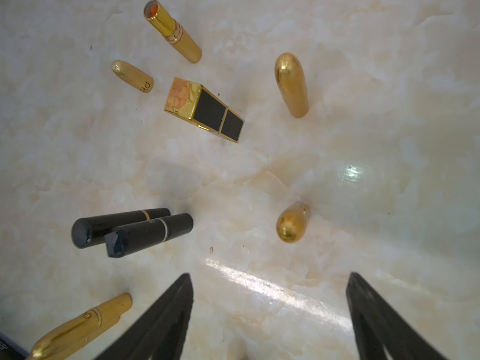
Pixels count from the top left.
- whats the distance to the gold lipstick at 289,74 from the gripper fingers
Options: 0.075 m | 0.111 m
- 0.111 m
- sideways move needed to align with the gold cap at 129,73?
Options: left: 0.145 m | right: 0.145 m
- left: 0.145 m
- What distance is the gold cap at 129,73 from the camera at?
Options: 0.205 m | 0.392 m
- 0.205 m
- Up or down in my own frame, to aim at the gold cap at 129,73?
Options: up | down
- up
